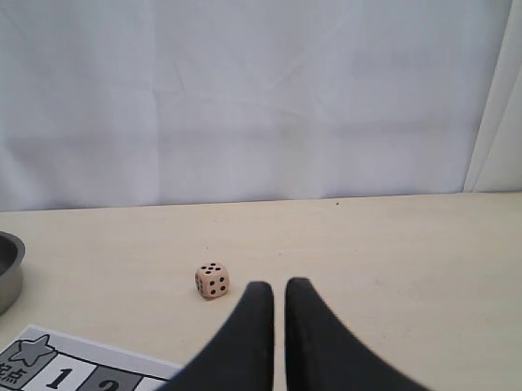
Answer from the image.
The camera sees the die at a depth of 19 inches.
